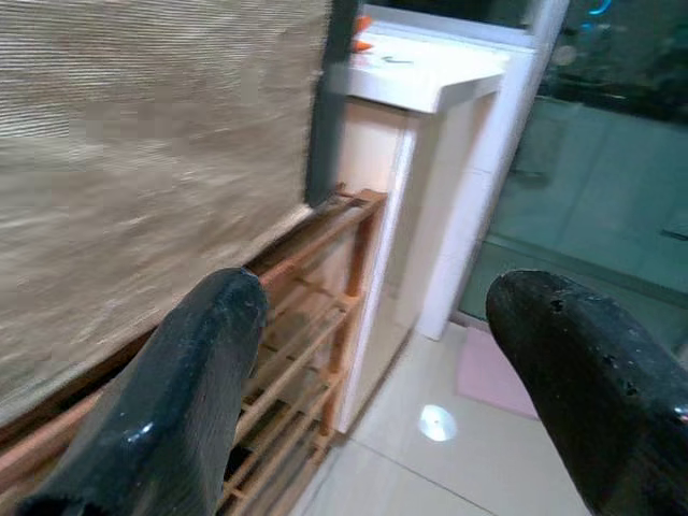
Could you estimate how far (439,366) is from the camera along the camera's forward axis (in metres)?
1.180

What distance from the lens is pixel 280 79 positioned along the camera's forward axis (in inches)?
13.21

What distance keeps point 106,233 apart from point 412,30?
0.990m

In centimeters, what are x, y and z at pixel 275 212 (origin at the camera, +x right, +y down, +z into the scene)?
(-6.1, -3.7, 39.8)

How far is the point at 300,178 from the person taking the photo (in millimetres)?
428

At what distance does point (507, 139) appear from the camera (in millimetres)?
1011

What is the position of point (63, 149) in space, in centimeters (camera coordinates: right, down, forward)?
(-13.1, -4.8, 20.2)

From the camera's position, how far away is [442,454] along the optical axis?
964mm

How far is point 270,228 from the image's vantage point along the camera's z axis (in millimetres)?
397

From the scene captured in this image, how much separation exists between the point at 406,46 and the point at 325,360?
0.700m

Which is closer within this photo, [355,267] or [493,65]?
[355,267]

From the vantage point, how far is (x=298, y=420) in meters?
0.752

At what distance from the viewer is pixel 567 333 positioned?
7.2 centimetres

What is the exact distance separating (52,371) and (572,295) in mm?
260

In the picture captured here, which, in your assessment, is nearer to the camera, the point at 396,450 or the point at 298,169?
the point at 298,169

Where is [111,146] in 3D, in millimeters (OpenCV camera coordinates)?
(-120, -55, 222)

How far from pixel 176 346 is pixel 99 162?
0.630 feet

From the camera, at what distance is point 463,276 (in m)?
1.205

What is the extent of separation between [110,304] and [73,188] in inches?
2.94

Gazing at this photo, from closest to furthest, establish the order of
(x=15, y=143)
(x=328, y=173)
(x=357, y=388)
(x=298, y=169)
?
1. (x=15, y=143)
2. (x=298, y=169)
3. (x=328, y=173)
4. (x=357, y=388)

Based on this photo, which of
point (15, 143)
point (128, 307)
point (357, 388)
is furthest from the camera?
point (357, 388)

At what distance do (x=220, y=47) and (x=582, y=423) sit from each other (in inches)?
10.79

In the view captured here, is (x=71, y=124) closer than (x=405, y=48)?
Yes
